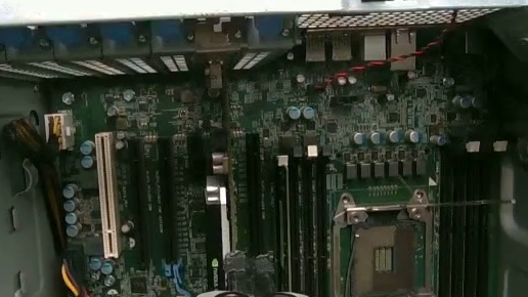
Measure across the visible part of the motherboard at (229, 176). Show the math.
Real size ≈ 27.5 cm
Edges: (63, 184), (441, 166)
Apparent size = √((441 − 63)² + (184 − 166)²) = 378 px
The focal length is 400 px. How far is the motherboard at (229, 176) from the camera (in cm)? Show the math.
Distance from the camera = focal length × real size / apparent size = 400 × 27.5 / 378 = 29.1 cm
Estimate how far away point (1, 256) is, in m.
0.212
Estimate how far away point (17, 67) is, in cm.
18.8
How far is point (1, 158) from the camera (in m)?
0.218
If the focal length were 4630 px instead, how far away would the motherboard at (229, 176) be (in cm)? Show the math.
Distance from the camera = focal length × real size / apparent size = 4630 × 27.5 / 378 = 336.8 cm
